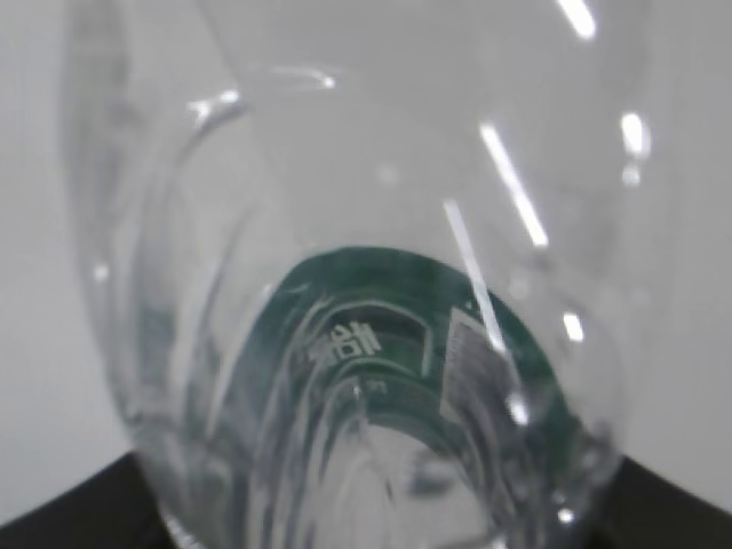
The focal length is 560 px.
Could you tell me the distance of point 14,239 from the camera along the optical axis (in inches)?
14.51

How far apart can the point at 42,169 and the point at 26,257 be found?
6.9 centimetres

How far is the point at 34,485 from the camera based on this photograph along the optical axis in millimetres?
350

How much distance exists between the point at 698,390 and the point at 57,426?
1.339 ft

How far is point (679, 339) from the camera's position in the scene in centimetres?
33.6

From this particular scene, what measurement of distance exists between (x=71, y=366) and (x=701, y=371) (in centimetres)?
41.3

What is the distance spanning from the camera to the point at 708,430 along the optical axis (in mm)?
341

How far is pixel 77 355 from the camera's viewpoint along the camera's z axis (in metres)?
0.410

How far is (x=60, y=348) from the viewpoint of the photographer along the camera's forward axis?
394 mm

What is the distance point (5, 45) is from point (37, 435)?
10.10 inches

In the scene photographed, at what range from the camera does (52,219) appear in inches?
16.04

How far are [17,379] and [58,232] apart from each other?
0.111 meters

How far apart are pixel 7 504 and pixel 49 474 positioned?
38mm

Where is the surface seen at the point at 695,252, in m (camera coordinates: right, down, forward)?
(0.194, -0.001, 0.335)

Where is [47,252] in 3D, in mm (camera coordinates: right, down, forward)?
(-225, -1, 397)

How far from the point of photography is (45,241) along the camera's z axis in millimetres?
396

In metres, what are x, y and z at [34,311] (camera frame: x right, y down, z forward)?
(-0.222, 0.038, 0.376)

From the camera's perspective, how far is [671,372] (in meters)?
0.337
